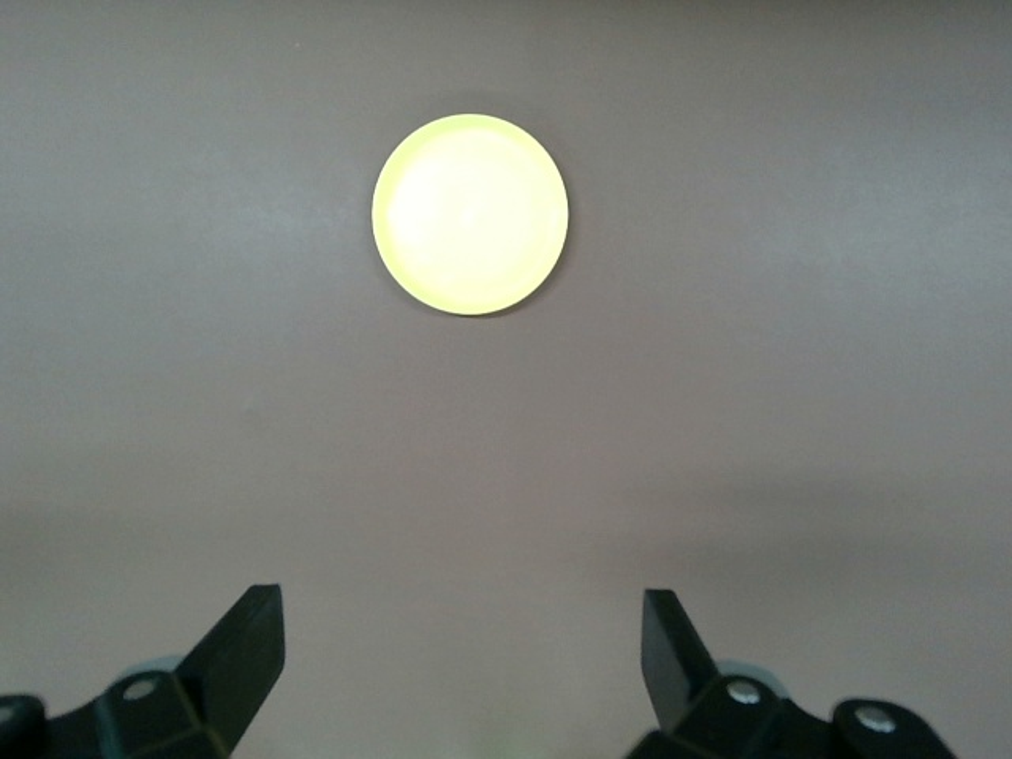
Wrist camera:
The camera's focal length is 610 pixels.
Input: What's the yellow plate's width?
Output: 186 mm
